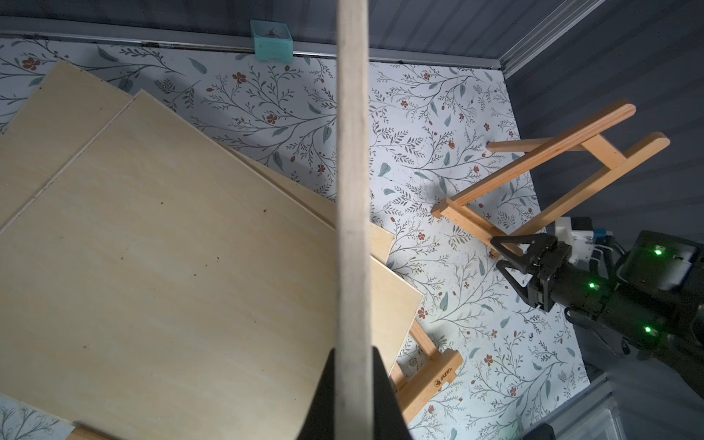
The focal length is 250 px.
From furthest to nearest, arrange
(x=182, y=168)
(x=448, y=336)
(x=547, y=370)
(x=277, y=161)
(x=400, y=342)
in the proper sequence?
(x=547, y=370), (x=448, y=336), (x=277, y=161), (x=400, y=342), (x=182, y=168)

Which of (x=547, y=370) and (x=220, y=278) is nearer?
(x=220, y=278)

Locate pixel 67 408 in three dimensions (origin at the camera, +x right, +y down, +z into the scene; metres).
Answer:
(-0.242, 0.150, 0.210)

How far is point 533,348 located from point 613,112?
0.42 metres

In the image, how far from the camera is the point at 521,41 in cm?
56.6

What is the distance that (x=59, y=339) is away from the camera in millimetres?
211

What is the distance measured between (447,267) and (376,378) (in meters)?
0.42

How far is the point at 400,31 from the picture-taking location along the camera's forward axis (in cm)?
46.7

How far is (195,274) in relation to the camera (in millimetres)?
247

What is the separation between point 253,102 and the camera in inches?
15.28

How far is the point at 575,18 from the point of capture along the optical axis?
19.48 inches

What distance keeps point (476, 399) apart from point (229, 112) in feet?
2.01

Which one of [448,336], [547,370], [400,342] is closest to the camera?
[400,342]

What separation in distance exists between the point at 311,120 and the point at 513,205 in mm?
461

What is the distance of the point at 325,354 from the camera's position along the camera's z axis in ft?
0.95

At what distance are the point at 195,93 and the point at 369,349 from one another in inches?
16.96

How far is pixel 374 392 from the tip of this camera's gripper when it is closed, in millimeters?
27

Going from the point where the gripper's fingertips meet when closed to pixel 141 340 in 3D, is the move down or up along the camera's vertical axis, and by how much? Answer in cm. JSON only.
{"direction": "down", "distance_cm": 5.5}

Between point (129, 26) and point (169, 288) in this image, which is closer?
point (169, 288)

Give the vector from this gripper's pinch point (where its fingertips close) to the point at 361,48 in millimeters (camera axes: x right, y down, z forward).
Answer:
(3, -93, -29)

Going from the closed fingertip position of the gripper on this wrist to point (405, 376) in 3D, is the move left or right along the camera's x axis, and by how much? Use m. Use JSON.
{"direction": "right", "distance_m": 0.087}

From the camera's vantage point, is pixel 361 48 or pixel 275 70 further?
pixel 275 70

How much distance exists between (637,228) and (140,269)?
2.561 ft

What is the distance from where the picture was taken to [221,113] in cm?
37.0

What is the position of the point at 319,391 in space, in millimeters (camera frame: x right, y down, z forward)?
(-9, 46, 71)

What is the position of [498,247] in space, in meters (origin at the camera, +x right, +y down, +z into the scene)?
(0.235, 0.042, 0.395)

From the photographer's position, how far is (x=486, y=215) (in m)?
0.52
